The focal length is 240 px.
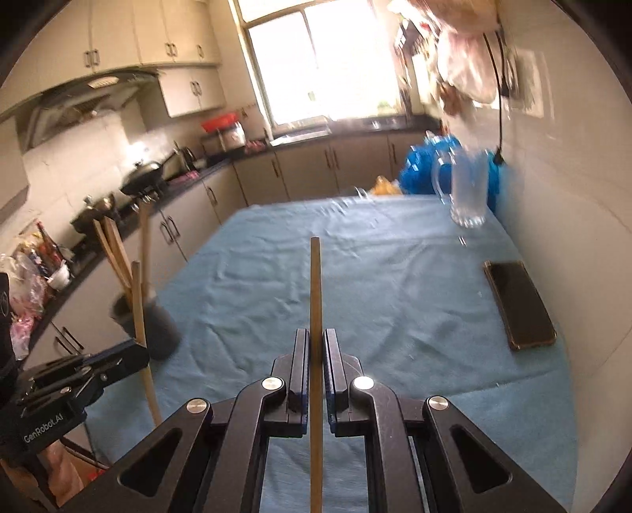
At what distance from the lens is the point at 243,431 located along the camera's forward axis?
0.182 ft

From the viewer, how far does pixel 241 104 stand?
67.96 inches

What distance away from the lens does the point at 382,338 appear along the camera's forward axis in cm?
27.2

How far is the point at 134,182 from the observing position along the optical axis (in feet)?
3.382

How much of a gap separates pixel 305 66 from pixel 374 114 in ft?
2.364

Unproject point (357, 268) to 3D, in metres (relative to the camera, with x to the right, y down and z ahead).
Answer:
(0.073, -0.006, 0.383)

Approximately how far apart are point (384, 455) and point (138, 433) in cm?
33.4

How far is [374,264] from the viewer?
15.12 inches

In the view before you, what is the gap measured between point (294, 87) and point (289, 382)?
225.1 centimetres

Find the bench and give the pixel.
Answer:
(395, 284)

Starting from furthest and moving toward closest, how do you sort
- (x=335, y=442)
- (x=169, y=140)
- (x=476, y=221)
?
(x=169, y=140) > (x=476, y=221) > (x=335, y=442)

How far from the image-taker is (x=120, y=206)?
120.9cm

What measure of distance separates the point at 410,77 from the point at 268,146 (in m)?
1.145

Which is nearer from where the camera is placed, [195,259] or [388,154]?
[195,259]

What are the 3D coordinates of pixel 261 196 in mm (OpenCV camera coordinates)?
(-369, -562, 1706)

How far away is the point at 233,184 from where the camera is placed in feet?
5.261

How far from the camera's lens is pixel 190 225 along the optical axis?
49.08 inches

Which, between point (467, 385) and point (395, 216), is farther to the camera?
point (395, 216)
